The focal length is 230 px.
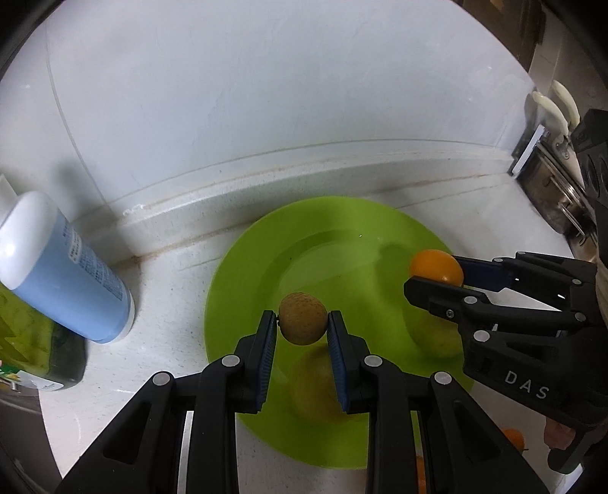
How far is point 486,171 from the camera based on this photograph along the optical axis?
1.064 feet

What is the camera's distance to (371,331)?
0.163m

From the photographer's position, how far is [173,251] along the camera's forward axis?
194 millimetres

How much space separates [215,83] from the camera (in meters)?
0.113

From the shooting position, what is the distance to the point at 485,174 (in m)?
0.331

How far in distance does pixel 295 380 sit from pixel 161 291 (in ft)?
0.444

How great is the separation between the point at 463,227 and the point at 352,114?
0.633 ft

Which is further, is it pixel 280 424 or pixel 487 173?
pixel 487 173

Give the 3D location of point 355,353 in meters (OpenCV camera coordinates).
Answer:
(0.021, 0.037, 0.085)

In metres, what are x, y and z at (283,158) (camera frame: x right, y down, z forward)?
(-0.015, -0.085, 0.187)

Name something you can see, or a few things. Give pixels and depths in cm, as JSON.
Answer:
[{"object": "plate", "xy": [243, 274], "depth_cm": 16.7}, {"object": "longan", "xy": [303, 318], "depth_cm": 10.8}]

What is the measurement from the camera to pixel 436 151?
24.4 cm

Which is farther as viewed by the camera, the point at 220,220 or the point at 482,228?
the point at 482,228

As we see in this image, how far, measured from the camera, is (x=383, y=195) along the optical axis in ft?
0.831

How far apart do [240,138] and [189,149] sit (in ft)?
0.131

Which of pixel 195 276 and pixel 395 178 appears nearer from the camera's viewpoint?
pixel 195 276

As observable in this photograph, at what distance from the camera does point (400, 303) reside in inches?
6.94

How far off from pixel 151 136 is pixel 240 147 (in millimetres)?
70
